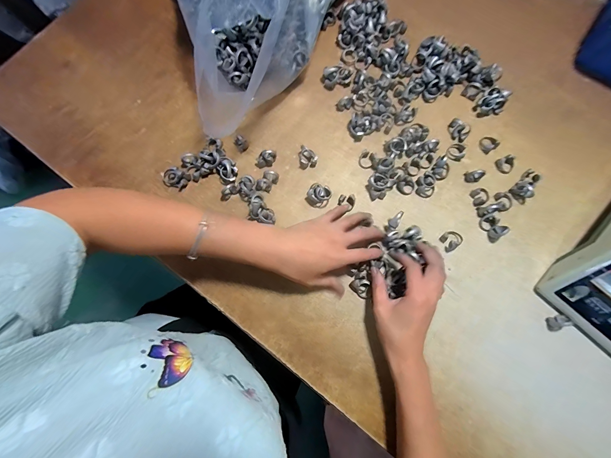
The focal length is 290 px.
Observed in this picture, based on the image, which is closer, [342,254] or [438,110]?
[342,254]

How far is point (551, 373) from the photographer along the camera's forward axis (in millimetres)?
373

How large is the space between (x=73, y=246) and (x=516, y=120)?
58.3 centimetres

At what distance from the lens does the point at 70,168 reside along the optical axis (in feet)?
1.353

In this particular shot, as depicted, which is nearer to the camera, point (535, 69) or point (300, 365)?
point (300, 365)

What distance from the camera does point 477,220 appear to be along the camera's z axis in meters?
0.407

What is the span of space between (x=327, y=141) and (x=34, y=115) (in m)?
0.437

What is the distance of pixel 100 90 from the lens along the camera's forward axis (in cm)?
43.6

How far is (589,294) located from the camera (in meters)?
0.356

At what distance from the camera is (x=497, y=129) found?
43.3 cm

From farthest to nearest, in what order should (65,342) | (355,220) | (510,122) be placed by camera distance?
1. (510,122)
2. (355,220)
3. (65,342)

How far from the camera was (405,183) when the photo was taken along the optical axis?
0.406 meters

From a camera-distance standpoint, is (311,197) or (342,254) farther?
(311,197)

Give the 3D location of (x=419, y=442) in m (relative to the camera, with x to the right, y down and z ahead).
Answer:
(0.117, 0.218, 0.293)

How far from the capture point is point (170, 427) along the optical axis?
207mm

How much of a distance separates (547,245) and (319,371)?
14.08 inches

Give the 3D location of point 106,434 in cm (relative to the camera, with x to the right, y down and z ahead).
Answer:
(-12.4, 12.8, 17.9)

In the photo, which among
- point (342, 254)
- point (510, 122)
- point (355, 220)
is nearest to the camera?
point (342, 254)

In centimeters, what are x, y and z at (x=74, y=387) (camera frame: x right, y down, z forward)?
(-15.0, 10.3, 18.6)

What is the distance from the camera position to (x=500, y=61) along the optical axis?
0.461 m

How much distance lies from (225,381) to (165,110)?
0.389 metres

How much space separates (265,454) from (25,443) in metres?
0.153

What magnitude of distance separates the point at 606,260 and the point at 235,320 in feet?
1.478
